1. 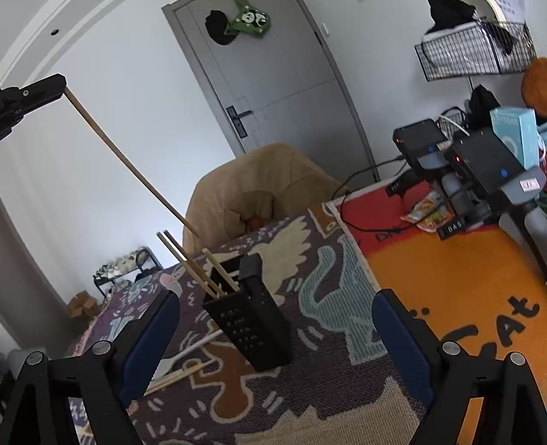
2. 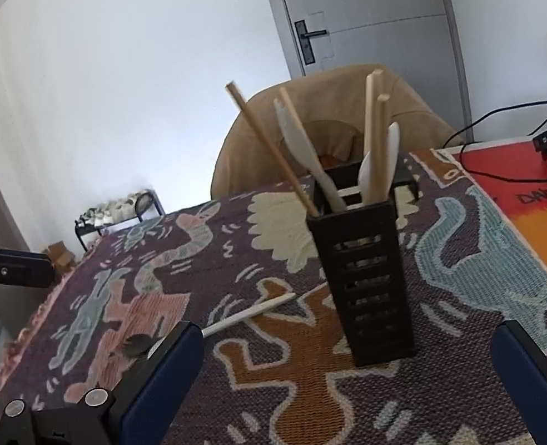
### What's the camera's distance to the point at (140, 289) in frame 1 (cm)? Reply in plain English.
Relative to the camera, the point at (140, 289) in frame 1 sits at a depth of 67.0 centimeters.

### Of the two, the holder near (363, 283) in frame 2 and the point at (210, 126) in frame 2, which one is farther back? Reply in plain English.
In terms of distance to the camera, between the holder near (363, 283) in frame 2 and the point at (210, 126) in frame 2 the larger belongs to the point at (210, 126) in frame 2.

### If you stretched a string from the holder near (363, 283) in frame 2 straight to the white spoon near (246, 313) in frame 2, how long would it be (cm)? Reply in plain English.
The Euclidean distance from the holder near (363, 283) in frame 2 to the white spoon near (246, 313) in frame 2 measures 15.2 centimeters.

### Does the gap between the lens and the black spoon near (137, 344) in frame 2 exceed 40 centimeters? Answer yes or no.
no

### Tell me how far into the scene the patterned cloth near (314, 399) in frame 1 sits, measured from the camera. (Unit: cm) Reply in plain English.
The depth of the patterned cloth near (314, 399) in frame 1 is 22.5 centimeters.

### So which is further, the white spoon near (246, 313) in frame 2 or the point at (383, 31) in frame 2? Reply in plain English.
Between the white spoon near (246, 313) in frame 2 and the point at (383, 31) in frame 2, the more distant from the lens is the point at (383, 31) in frame 2.

